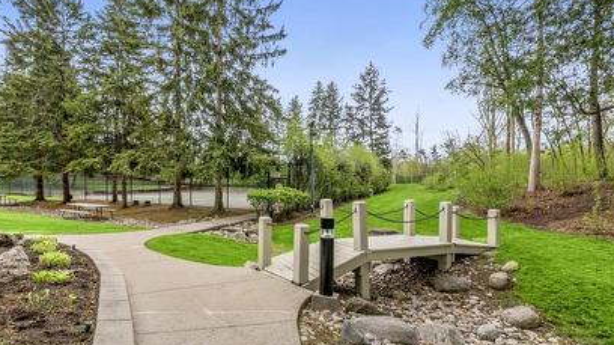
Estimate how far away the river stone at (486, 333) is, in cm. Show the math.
Opposite edges: (476, 332), (500, 332)
Physical span ~ 34.1 cm
Span in pixels = 500 - 476 = 24 px
Focal length ~ 370 px
Distance from the camera = focal length * physical span / span in pixels = 370 * 34.1 / 24 = 525.7 cm
